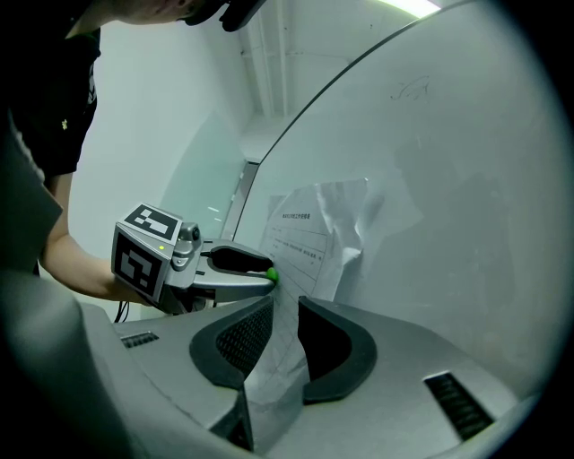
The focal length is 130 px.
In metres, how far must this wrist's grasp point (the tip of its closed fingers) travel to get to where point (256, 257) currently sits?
0.087

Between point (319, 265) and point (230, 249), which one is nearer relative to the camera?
point (319, 265)

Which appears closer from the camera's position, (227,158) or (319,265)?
(319,265)

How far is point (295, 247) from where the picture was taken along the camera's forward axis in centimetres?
16.2

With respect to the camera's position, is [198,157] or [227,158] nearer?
[198,157]

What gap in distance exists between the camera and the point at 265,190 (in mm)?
409

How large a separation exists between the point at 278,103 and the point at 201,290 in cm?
267.0

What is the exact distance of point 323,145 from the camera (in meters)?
0.188

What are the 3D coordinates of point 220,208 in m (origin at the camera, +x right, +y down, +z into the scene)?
(-0.785, -0.222, 1.491)

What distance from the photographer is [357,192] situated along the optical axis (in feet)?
0.367

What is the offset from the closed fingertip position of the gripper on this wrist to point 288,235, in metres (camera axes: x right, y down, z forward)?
(0.009, -0.042, 0.077)

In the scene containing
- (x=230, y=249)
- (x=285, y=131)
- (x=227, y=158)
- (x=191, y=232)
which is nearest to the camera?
(x=191, y=232)

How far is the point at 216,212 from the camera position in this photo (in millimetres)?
1453

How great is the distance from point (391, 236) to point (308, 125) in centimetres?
30.4

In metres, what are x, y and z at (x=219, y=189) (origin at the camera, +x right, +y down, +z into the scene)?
(-0.764, -0.426, 1.409)

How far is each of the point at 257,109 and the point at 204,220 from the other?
83.99 inches

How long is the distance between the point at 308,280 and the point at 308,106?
1.492 ft

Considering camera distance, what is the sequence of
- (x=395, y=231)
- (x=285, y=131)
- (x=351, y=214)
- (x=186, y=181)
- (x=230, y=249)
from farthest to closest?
(x=186, y=181)
(x=285, y=131)
(x=230, y=249)
(x=351, y=214)
(x=395, y=231)

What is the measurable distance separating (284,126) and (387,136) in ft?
7.581

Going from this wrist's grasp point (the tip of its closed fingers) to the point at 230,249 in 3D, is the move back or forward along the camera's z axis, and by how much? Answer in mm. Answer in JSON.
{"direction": "forward", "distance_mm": 72}

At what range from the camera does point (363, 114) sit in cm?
12.7

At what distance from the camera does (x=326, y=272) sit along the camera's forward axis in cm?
11.4

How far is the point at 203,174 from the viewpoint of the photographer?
1.163m

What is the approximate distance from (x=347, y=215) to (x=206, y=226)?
1.540 metres

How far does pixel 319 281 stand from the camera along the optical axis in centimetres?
11.6

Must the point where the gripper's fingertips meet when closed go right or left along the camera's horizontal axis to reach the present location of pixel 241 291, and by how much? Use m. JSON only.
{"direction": "left", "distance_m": 0.044}

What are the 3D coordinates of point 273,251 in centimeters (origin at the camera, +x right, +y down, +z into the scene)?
(-2.0, 3.7, 20.5)
